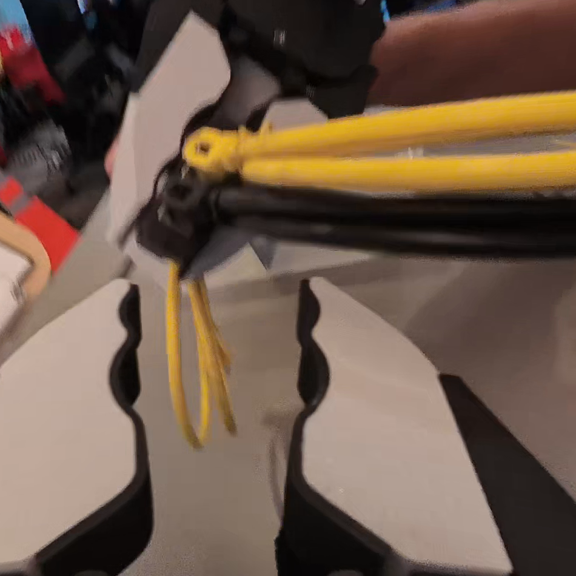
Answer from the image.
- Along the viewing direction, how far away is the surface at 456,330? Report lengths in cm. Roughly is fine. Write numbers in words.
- Thirty-seven centimetres
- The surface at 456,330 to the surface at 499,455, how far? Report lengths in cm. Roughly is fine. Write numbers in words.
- Thirty-one centimetres
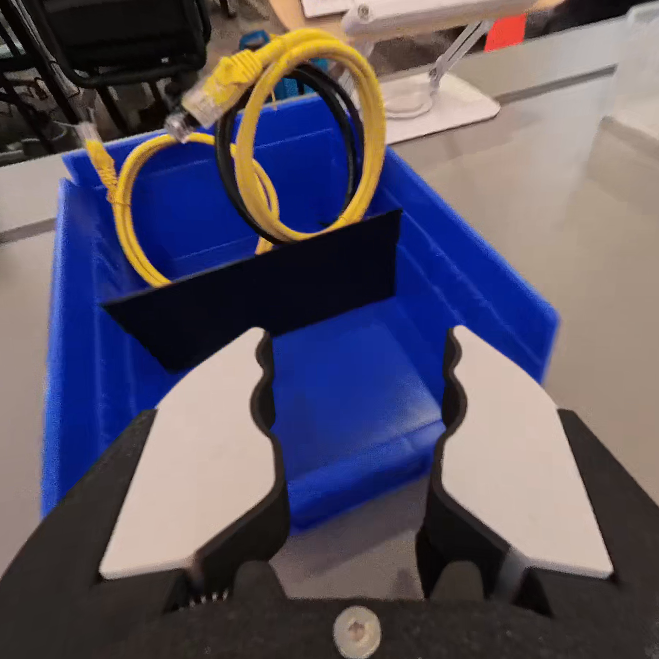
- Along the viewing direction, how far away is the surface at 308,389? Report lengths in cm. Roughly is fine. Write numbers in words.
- Twenty-eight centimetres
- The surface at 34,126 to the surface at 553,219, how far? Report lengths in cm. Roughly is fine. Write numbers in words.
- One hundred ninety-four centimetres
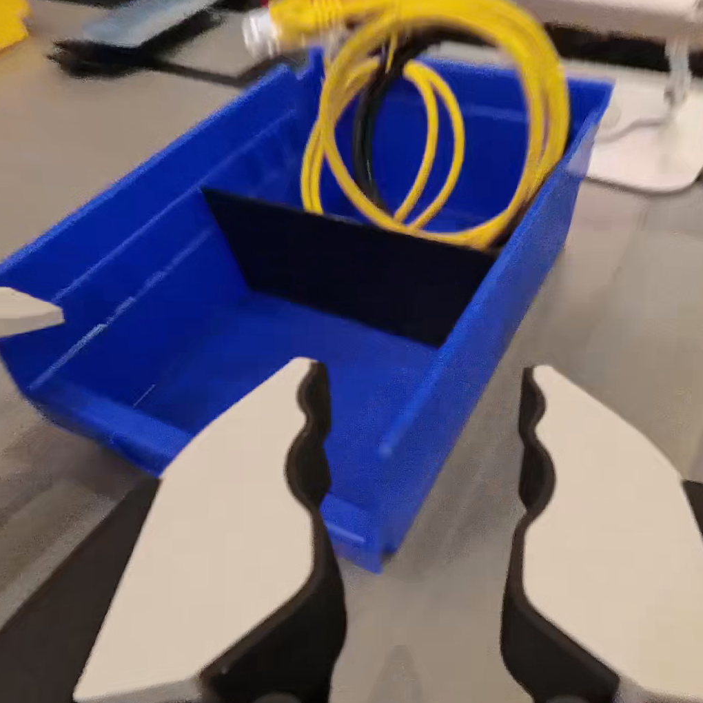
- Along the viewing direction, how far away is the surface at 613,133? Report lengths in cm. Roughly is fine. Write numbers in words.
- Forty-seven centimetres
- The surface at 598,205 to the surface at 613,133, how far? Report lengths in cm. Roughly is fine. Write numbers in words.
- Nine centimetres
